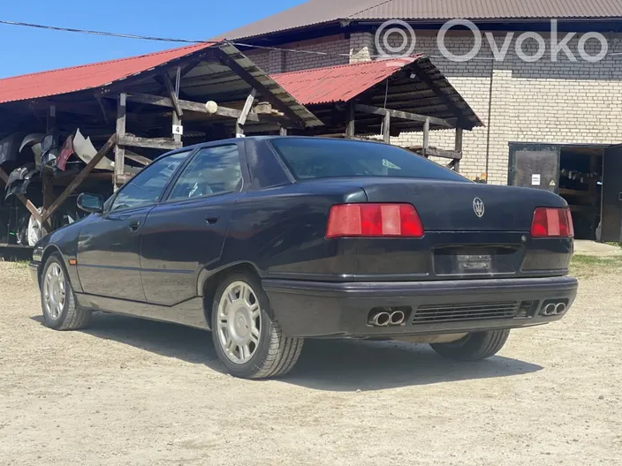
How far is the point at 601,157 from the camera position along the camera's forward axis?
2328 centimetres

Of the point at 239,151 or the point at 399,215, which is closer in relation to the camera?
the point at 399,215

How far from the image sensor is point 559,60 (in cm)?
2108

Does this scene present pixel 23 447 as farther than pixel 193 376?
No

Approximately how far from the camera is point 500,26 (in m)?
21.0

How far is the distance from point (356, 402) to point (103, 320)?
390 cm

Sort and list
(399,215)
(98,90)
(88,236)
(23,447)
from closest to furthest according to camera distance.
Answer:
(23,447), (399,215), (88,236), (98,90)

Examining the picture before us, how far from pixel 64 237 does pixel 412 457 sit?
4253 millimetres

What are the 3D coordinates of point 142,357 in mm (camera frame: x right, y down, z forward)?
(-1176, 867, 5606)

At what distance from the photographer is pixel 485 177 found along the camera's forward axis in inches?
823

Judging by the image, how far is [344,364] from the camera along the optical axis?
5341 mm

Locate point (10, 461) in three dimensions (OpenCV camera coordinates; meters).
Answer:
(-1.20, 0.91, 3.19)

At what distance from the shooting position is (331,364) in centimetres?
537

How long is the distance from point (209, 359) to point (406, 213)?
6.53 feet

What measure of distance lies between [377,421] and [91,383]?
5.97 ft

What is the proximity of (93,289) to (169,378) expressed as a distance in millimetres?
1625

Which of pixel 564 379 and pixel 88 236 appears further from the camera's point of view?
pixel 88 236

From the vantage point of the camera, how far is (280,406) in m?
4.09

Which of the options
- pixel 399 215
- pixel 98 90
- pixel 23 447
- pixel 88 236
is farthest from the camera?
pixel 98 90

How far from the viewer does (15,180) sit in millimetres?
14139

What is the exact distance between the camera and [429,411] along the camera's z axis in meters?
4.03

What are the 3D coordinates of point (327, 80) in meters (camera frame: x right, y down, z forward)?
(0.35, -3.27, 17.22)

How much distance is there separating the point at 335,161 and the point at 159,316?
1619 mm
